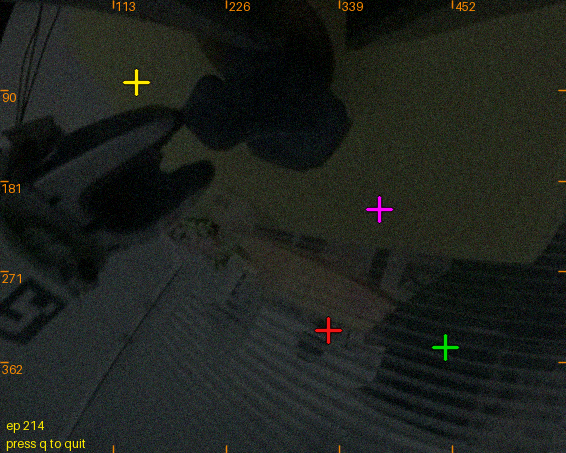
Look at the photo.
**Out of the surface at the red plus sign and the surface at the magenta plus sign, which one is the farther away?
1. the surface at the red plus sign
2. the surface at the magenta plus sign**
1. the surface at the red plus sign

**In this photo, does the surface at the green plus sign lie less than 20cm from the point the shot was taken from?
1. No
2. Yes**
1. No

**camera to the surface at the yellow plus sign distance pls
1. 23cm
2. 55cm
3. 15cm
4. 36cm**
4. 36cm

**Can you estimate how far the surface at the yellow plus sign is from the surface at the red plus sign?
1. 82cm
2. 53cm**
2. 53cm

